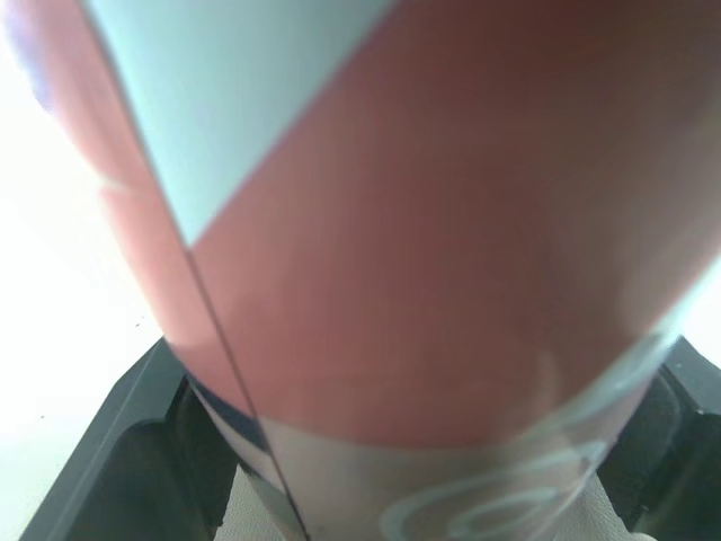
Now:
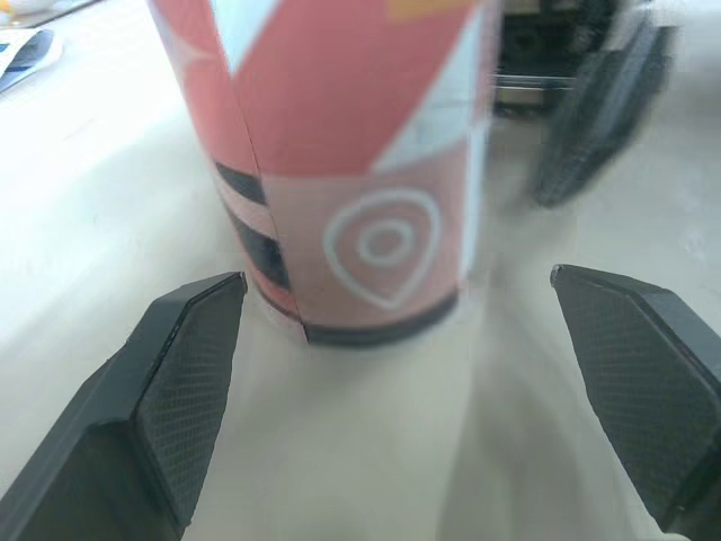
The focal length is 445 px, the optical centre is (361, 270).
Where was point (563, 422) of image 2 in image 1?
out of view
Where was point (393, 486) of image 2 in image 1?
out of view
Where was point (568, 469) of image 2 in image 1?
out of view
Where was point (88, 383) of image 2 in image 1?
on the gripper
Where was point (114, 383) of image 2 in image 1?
on the gripper
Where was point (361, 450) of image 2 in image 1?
out of view
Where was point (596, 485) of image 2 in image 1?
out of view
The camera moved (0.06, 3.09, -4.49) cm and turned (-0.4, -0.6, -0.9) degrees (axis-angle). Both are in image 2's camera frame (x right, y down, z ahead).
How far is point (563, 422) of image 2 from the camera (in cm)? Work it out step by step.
In image 1: out of view, so can't triangulate
Depth ~ 10.0 cm
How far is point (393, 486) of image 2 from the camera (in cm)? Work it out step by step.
In image 1: out of view, so can't triangulate
Depth ~ 9.4 cm
